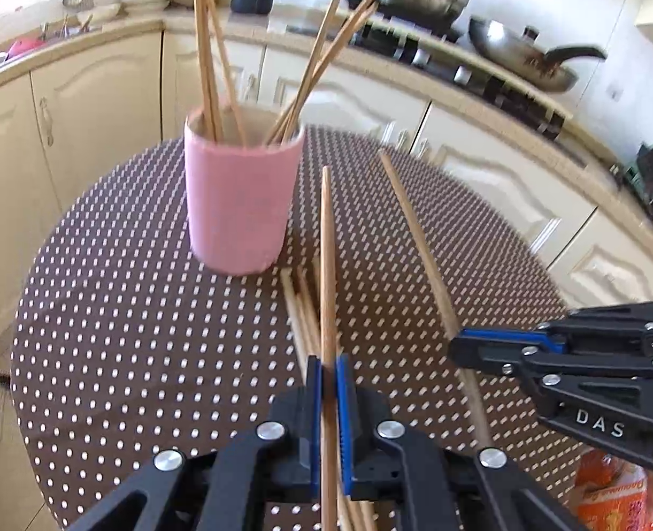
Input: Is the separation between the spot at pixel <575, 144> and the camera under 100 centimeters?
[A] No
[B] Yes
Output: [B] Yes
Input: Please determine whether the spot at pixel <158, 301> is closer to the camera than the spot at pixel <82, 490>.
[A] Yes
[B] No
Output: [B] No
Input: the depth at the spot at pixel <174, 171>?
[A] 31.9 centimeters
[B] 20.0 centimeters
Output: [A] 31.9 centimeters
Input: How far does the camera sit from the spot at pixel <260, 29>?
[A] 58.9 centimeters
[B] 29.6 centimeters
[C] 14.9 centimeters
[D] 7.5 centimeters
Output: [A] 58.9 centimeters
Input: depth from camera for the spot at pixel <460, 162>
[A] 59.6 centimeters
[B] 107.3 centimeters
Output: [A] 59.6 centimeters
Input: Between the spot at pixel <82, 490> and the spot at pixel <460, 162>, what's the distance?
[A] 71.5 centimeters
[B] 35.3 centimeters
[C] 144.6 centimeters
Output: [A] 71.5 centimeters
